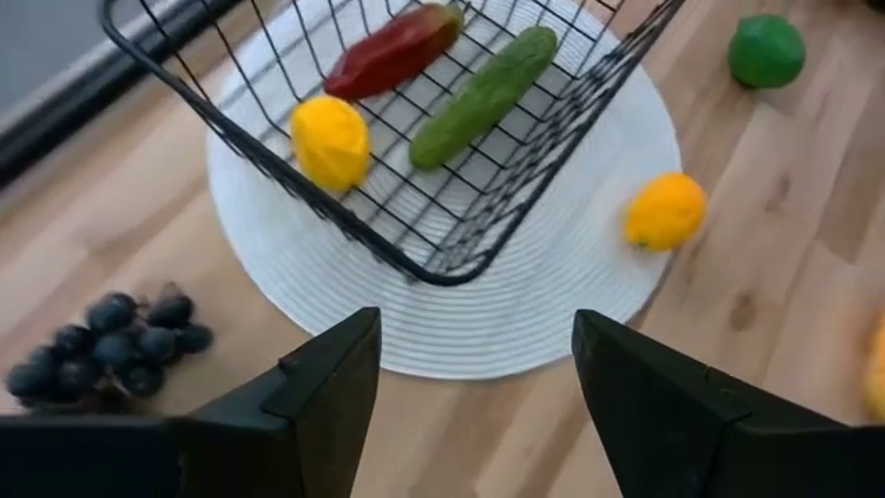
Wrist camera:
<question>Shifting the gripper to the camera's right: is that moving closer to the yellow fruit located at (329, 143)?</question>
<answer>no</answer>
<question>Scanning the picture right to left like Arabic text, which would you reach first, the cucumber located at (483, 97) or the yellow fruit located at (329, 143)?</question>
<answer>the cucumber</answer>
